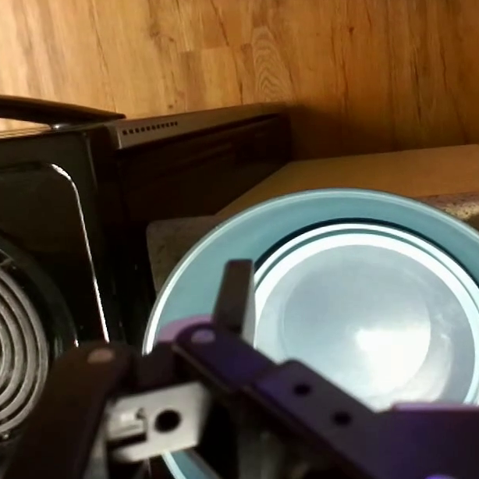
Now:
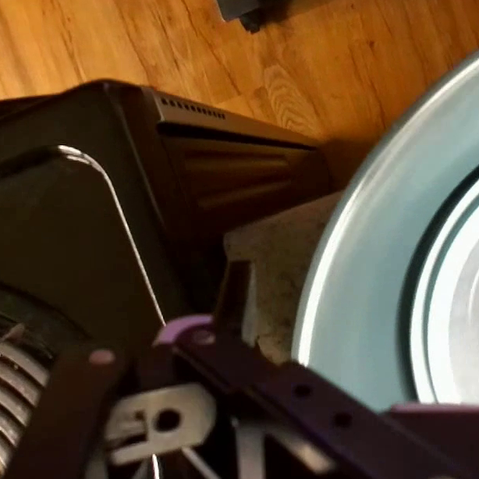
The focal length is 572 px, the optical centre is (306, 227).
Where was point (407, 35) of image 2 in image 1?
[383, 29]
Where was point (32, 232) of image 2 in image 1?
[25, 207]
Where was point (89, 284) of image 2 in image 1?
[55, 246]
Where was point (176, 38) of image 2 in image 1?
out of view
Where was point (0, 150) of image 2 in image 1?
[13, 155]
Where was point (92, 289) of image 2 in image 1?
[56, 249]
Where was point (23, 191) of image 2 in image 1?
[23, 181]
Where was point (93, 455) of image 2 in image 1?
on the gripper
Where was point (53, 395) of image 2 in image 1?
on the gripper
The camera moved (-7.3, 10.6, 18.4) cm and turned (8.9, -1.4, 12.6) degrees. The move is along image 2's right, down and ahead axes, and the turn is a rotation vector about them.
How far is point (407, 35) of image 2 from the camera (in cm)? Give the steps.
Same point in image 1: (383, 29)
Lens distortion: small
Without the rotation = (383, 29) rotated by (-8.9, 1.4, -12.6) degrees = (360, 110)
Parallax in y = 110 - 35 = 75 px
Pixels from centre = 110 - 227 = -117 px
Depth = (focal length * move down - pixels from centre * move ahead) / parallax = (572 * 10.6 - (-117) * 18.4) / 75 = (6063.2 - (-2152.8)) / 75 = 8216 / 75 = 109.5 cm
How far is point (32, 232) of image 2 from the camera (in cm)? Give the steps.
Same point in image 1: (25, 207)
Lens distortion: small
Without the rotation = (25, 207) rotated by (-8.9, 1.4, -12.6) degrees = (50, 356)
Parallax in y = 356 - 232 = 124 px
Pixels from centre = 356 - 227 = 129 px
Depth = (focal length * move down - pixels from centre * move ahead) / parallax = (572 * 10.6 - 129 * 18.4) / 124 = (6063.2 - 2373.6) / 124 = 3689.6 / 124 = 29.8 cm
